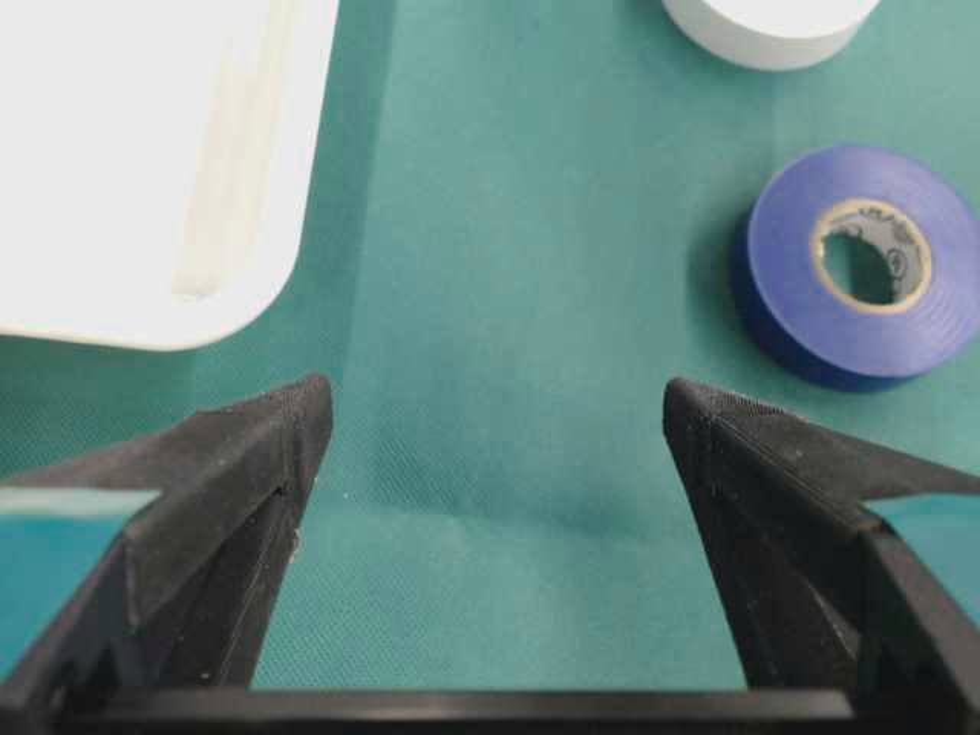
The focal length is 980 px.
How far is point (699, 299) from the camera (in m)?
0.29
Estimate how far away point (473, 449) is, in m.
0.27
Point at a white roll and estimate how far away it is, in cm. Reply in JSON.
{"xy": [757, 34], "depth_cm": 30.6}
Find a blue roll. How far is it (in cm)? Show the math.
Location: (873, 195)
Edges: (855, 146), (855, 389)
Span in the image = 389 - 146 = 243 px
True span ≈ 7.5 cm
Depth = focal length · true span / span in the image = 980 · 7.5 / 243 = 30.2 cm
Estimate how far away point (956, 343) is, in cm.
27.7
